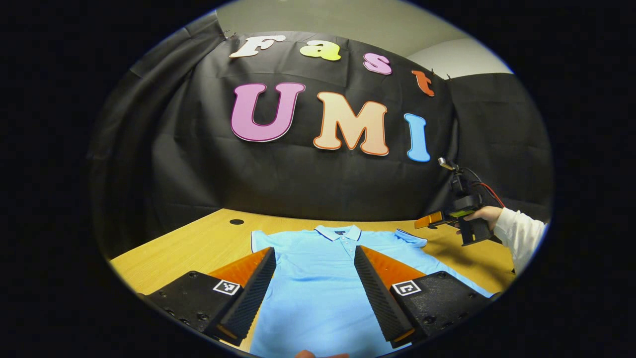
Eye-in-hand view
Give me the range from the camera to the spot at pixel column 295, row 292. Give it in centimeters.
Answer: 20.4 cm
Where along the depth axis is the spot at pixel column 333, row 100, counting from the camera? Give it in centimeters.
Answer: 59.4 cm
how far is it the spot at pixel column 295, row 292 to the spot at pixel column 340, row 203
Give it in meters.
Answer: 0.474 m
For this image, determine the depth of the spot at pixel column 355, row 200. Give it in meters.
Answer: 0.651 m
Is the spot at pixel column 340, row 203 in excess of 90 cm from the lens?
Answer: no
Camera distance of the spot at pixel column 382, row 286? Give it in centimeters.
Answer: 7.4 cm
